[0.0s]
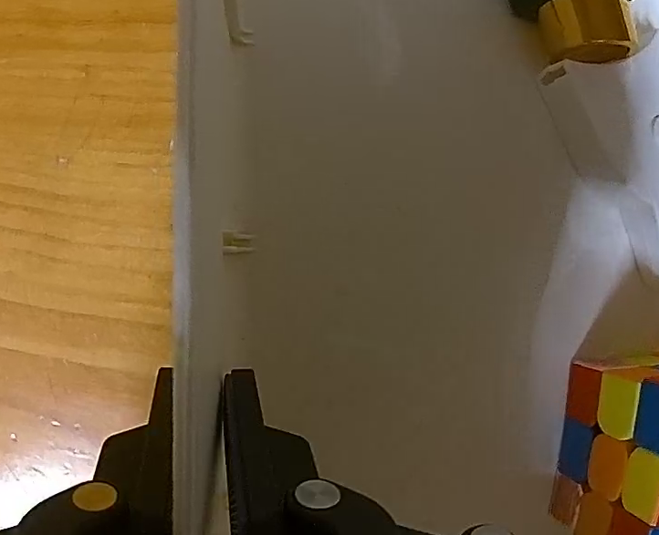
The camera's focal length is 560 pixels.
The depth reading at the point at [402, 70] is 7.4 in.
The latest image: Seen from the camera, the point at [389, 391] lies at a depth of 7.5 in.
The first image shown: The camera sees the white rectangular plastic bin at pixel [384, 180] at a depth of 7.4 in.
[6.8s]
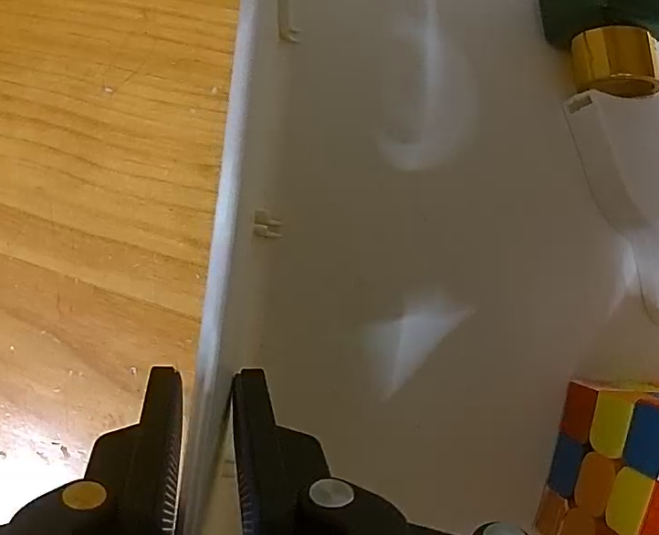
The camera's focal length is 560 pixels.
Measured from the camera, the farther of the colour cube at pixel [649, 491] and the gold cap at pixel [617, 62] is the gold cap.
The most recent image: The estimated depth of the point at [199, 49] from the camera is 7.6 in.
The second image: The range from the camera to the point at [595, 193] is 8.1 in.
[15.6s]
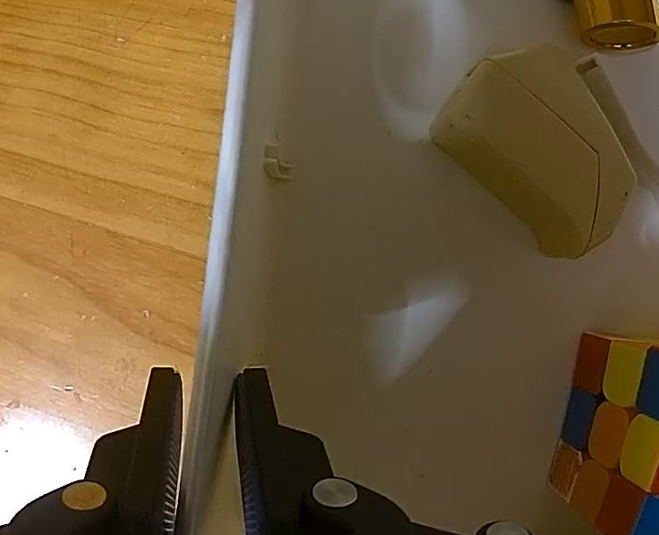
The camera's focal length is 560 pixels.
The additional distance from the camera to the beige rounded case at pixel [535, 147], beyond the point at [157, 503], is 3.2 in.
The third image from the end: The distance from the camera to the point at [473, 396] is 7.6 in.
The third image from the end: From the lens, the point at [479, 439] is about 7.7 in away.
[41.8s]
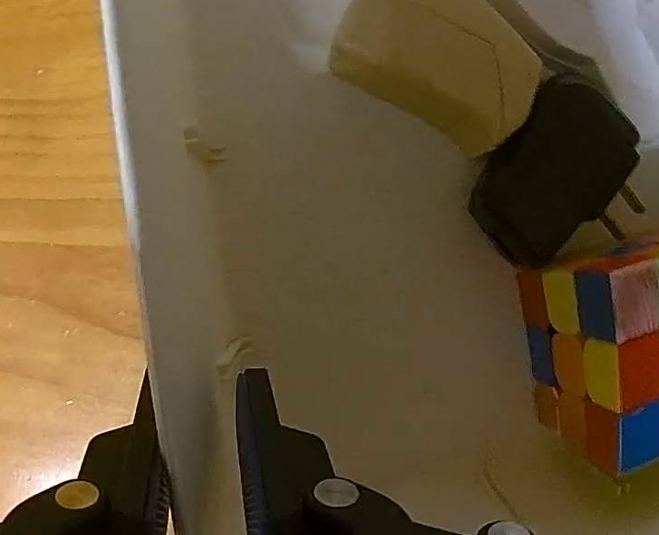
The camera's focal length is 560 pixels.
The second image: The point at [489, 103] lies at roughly 7.9 in from the camera.
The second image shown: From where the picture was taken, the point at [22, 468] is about 7.4 in away.
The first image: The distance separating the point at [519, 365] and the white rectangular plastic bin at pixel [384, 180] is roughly 3.3 in.
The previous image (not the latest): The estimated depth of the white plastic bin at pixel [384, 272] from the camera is 7.0 in.
